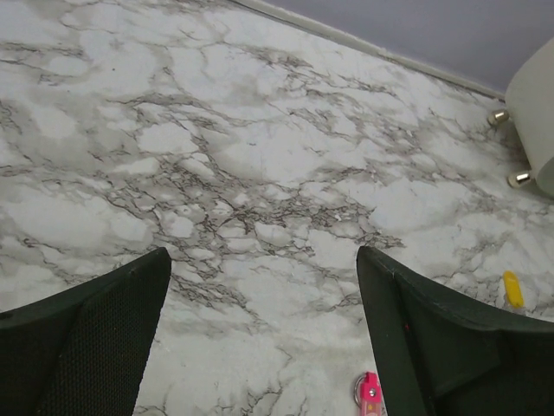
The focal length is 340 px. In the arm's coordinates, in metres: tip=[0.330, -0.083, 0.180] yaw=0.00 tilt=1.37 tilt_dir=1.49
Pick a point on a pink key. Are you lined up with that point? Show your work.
Pink key: pixel (370, 394)
Spot straight below the gripper: (203, 321)
Offset right in the picture ≈ 0.157 m
Offset up in the picture ≈ -0.058 m
Picture right, in the arm's axes = (cos(yaw), sin(yaw)) = (cos(0.00), sin(0.00)) = (1.000, 0.000)
Picture up, in the arm's axes = (-sin(yaw), cos(yaw)) = (0.000, 1.000)
Move = offset right × picture right + offset up × picture up = 0.157 × (1.000, 0.000) + (-0.058) × (0.000, 1.000) = (0.157, -0.058) m
New position = tip + move = (0.330, -0.083) + (0.157, -0.058) = (0.487, -0.141) m
Length of the move = √(0.157² + (-0.058)²) = 0.167 m
Lined up (within 0.02 m)? 0.167 ≥ 0.02, so no
